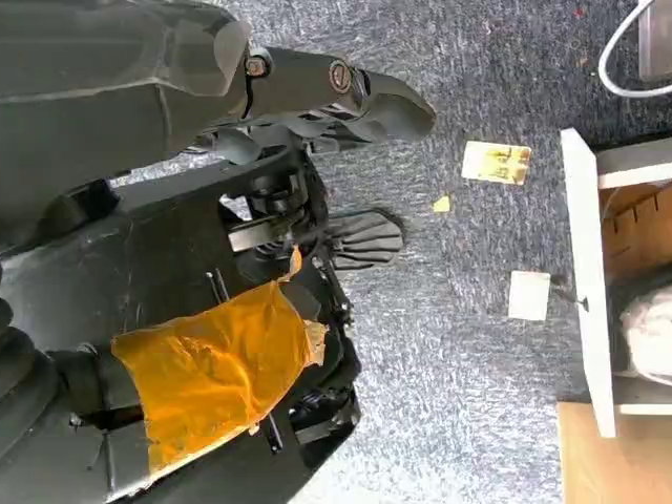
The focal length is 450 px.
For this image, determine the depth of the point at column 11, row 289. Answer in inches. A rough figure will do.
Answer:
8 inches
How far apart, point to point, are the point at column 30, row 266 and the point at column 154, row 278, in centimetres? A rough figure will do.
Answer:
6 centimetres
